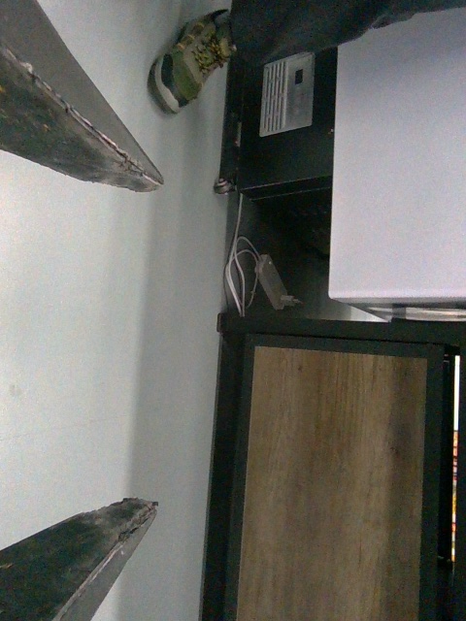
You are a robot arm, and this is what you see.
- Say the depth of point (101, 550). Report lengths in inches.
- 3.2 inches
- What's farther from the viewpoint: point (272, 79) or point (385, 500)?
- point (272, 79)
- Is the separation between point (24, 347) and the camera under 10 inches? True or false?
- false
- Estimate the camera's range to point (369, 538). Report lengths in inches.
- 33.1 inches
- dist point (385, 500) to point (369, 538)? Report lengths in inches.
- 3.7 inches
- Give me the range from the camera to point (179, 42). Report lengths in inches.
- 33.3 inches
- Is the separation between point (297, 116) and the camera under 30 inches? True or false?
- false
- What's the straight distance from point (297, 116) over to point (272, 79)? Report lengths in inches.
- 5.7 inches
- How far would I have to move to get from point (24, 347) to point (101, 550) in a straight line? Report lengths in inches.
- 24.1 inches
